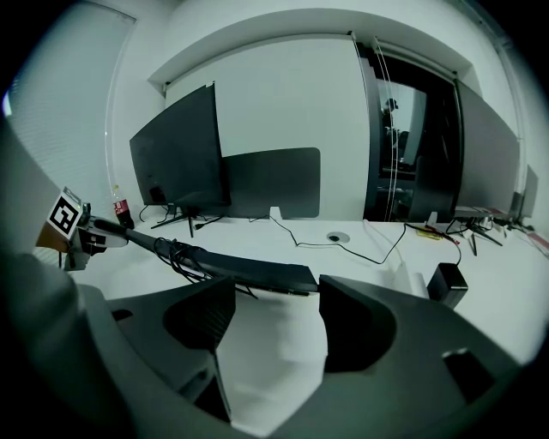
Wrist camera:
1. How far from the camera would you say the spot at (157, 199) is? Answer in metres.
0.484 metres
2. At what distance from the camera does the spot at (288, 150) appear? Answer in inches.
15.3 inches
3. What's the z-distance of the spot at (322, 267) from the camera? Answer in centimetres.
25.1 centimetres
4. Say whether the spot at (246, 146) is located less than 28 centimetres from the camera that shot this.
nope
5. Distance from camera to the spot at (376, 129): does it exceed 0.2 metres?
yep
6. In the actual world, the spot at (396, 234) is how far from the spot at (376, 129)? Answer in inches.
21.3 inches
